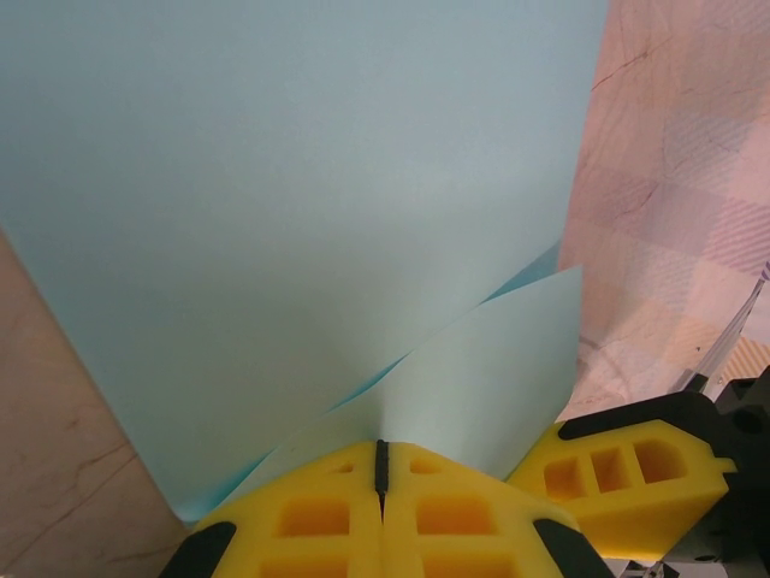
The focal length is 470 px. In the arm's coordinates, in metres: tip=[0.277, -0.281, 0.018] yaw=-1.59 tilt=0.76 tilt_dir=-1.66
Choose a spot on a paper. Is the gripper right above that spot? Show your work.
Paper: pixel (301, 205)
Where the gripper would land: (371, 460)
Offset right in the picture ≈ -0.012 m
Offset up in the picture ≈ 0.057 m
Picture right, in the arm's axes = (cos(yaw), sin(yaw)) = (cos(-1.59), sin(-1.59)) = (-0.019, -1.000)
Picture up, in the arm's axes = (-sin(yaw), cos(yaw)) = (1.000, -0.019)
Move = offset right × picture right + offset up × picture up = -0.012 × (-0.019, -1.000) + 0.057 × (1.000, -0.019) = (0.057, 0.011) m
New position = tip + move = (0.277, -0.281) + (0.057, 0.011) = (0.334, -0.270) m
Length of the move = √(0.057² + 0.011²) = 0.058 m
Lined up (within 0.02 m)? 0.058 ≥ 0.02, so no
